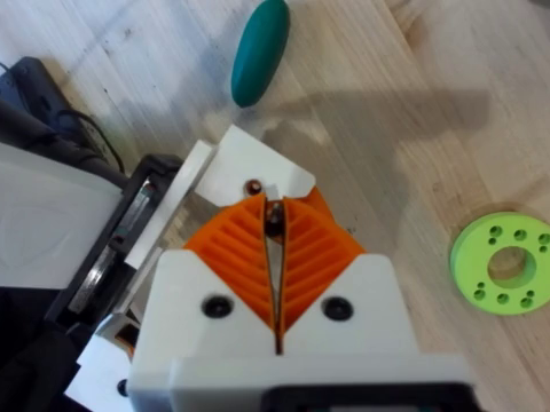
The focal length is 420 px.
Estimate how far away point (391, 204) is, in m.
0.375
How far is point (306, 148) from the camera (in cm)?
37.5
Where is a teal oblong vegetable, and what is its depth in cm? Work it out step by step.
Position in the image: (262, 45)
Endpoints: (239, 46), (280, 59)
Size in pixels = sqrt((280 - 239)**2 + (59 - 46)**2) = 43 px
Real size ~ 3.5 cm
Distance from the camera = focal length * real size / size in pixels = 420 * 3.5 / 43 = 34.2 cm
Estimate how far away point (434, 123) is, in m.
0.355
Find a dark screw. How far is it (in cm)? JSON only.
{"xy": [336, 304], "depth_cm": 11.8}
